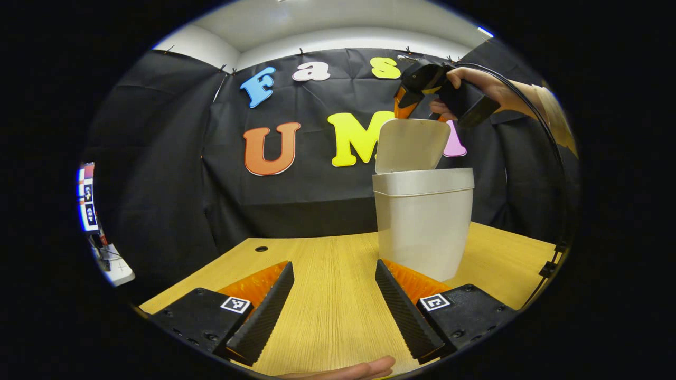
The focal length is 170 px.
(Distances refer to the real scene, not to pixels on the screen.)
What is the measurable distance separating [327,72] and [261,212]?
0.917 m

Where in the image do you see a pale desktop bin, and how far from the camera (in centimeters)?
[424,226], 25.3 centimeters

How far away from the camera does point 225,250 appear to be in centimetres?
72.3

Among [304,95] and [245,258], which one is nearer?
[245,258]

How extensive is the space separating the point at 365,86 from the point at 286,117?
0.458 meters

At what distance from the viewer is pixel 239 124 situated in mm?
693

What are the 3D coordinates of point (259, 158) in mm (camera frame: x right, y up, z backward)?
(-352, 189, -712)

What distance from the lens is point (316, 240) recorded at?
64.9 centimetres

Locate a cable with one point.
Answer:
(545, 127)

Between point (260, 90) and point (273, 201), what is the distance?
697 mm

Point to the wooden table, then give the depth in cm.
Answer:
(327,295), 29.1 cm

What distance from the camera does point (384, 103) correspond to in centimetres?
71.9

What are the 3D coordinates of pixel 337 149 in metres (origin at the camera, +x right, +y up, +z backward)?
(0.008, 0.225, -0.714)

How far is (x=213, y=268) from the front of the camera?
36.0 centimetres

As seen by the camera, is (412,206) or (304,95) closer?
(412,206)

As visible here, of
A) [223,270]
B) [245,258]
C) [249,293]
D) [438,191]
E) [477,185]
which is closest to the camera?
[249,293]

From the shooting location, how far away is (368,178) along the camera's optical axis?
27.91 inches

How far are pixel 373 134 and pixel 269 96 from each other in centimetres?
58.8

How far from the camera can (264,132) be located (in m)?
0.709

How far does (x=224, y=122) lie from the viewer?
0.670 m
